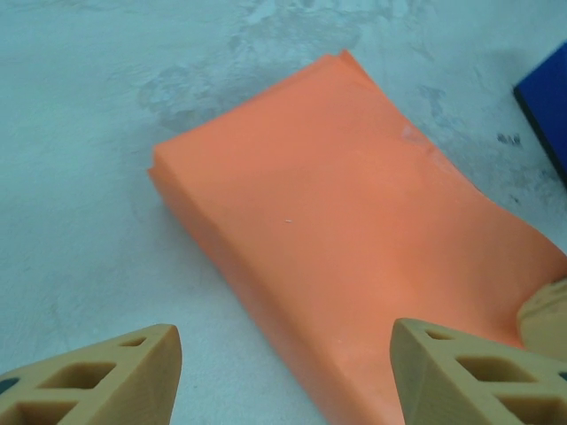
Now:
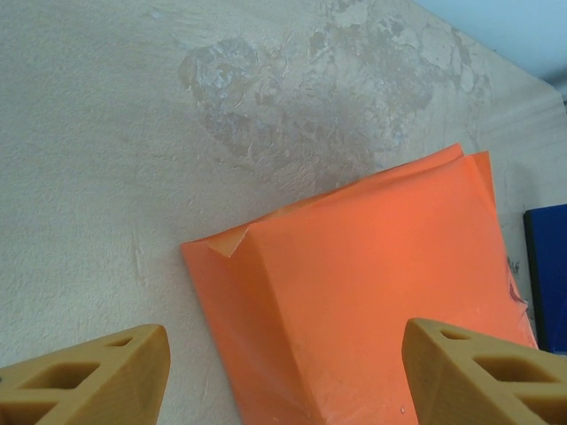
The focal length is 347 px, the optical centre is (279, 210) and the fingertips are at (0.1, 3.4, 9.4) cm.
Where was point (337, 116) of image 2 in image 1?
[265, 84]
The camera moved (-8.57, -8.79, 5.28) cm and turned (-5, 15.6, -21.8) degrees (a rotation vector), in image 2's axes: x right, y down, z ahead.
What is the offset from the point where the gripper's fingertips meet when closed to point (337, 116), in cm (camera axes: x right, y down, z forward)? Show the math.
Same point in image 1: (265, 84)
Lens distortion: small
With the camera's turn undone = (265, 84) rotated by (5, -15.6, 21.8) degrees = (225, 30)
Disparity in x = 225 - 337 = -112 px
Pixels from centre = 225 - 279 = -54 px
Depth = (focal length * move right - pixels from centre * move ahead) / disparity = (347 * (-8.57) - (-54) * 5.28) / (-112) = (-2973.79 - (-285.12)) / (-112) = -2688.67 / (-112) = 24.0 cm
Right of the camera = (x - centre x) * depth / focal length = (337 - 279) * 24.0 / 347 = 4.0 cm
Down from the camera = (y - centre y) * depth / focal length = (116 - 210) * 24.0 / 347 = -6.5 cm
Offset = (right, down, depth) - fingertips = (4.0, -6.5, 24.0) - (0.1, 3.4, 9.4) = (3.9, -9.9, 14.6) cm
Between the fingers? no
